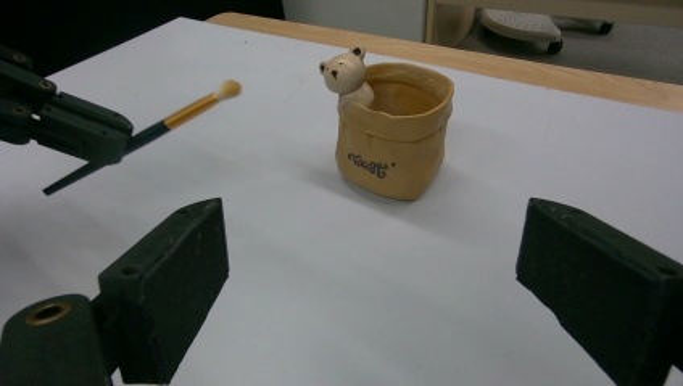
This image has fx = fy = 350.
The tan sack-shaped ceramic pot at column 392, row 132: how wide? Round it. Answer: Probably around 7 centimetres.
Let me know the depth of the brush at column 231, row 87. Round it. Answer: Roughly 19 centimetres.
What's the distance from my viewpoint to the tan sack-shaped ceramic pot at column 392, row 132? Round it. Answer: Looks like 22 centimetres.
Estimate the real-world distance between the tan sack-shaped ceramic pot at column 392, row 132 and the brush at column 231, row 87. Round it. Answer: 10 centimetres
